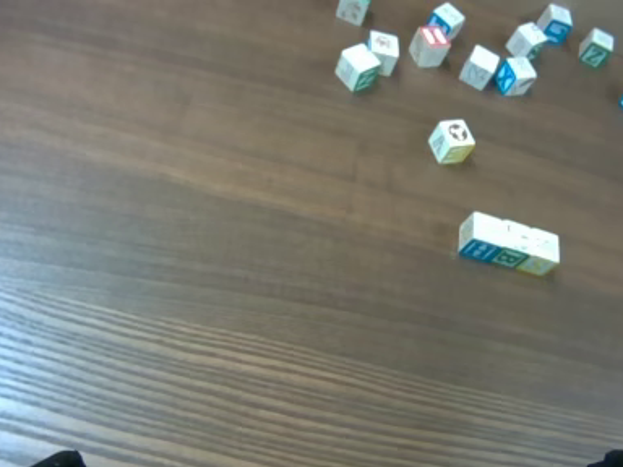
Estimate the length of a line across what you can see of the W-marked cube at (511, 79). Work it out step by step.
Real size ≈ 4.5 cm
Edges: (500, 91), (530, 61)
Size in pixels = √((530 - 500)² + (91 - 61)²) = 42 px
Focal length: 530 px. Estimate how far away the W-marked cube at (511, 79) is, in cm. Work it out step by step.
Depth = focal length × real size / size in pixels = 530 × 4.5 / 42 = 56.8 cm
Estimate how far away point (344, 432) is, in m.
0.395
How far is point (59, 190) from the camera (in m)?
0.410
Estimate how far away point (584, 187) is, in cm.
57.9
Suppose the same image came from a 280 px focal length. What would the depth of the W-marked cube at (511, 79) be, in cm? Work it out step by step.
Depth = focal length × real size / size in pixels = 280 × 4.5 / 42 = 30.0 cm
